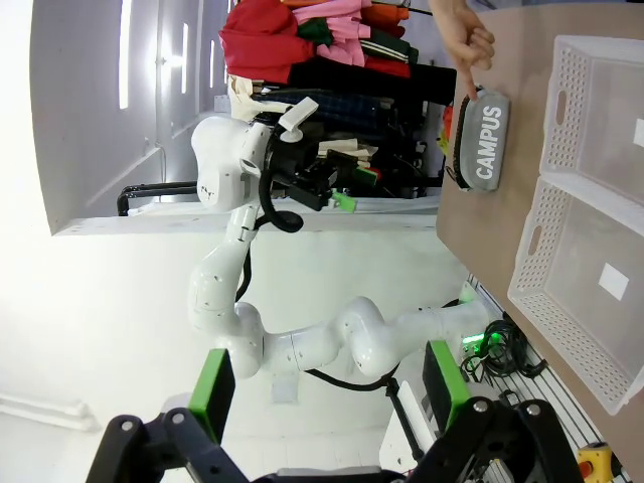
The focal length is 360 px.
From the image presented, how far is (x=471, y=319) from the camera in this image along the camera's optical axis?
922mm

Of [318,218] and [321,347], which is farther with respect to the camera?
[318,218]

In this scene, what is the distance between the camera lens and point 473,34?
0.438 m

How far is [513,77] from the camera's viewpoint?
23.12 inches

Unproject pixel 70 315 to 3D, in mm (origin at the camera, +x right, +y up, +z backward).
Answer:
(-1612, -431, -1906)

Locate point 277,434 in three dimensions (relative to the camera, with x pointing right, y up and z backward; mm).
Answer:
(-384, -1516, -2697)

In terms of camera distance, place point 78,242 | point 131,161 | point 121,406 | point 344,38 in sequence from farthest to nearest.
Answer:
point 131,161 > point 121,406 > point 78,242 > point 344,38

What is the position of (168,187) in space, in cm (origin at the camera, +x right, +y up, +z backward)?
(-92.6, 35.7, -202.1)

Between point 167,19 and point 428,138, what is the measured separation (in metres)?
3.419

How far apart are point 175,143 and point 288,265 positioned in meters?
3.482

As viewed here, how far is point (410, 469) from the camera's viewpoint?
1150 mm

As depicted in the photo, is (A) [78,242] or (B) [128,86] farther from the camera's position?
(B) [128,86]

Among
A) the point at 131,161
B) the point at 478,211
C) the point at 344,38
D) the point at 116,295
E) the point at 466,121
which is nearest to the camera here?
the point at 466,121

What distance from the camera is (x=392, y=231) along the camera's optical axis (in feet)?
6.429

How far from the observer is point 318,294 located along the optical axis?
2.038m

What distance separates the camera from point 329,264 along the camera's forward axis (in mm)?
1967

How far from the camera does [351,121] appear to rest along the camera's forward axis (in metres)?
1.773

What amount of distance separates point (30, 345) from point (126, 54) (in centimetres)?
248.3

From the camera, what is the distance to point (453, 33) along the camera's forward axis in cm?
43.4

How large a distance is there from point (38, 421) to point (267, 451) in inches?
82.72

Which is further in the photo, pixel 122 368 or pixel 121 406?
pixel 121 406

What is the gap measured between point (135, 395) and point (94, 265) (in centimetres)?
107.7

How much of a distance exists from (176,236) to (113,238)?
0.375 metres
